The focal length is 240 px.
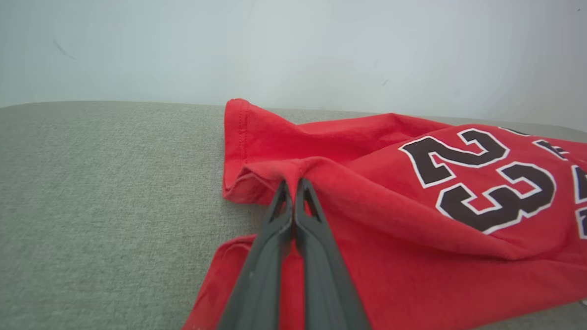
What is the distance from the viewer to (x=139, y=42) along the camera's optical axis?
1.179 feet

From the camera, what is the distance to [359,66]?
1.463 ft

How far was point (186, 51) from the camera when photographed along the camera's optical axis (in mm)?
380

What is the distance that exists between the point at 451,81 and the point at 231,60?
443 millimetres

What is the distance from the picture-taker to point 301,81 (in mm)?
444

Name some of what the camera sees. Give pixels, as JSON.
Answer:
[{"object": "jersey", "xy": [394, 229]}]

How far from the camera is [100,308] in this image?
0.107 meters

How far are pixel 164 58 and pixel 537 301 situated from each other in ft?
1.629

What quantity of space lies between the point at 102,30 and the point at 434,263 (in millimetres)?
496

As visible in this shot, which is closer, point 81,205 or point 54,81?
point 81,205

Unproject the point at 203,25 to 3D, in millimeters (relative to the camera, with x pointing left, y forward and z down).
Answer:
(138, 361, -216)

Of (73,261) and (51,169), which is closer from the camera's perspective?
(73,261)

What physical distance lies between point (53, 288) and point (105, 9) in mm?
391

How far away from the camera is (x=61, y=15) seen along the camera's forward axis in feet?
1.046

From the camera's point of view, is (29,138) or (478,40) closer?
(29,138)

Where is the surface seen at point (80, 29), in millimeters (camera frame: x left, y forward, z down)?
(319, 334, -204)

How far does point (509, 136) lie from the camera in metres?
0.193

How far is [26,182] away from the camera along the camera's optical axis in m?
0.157
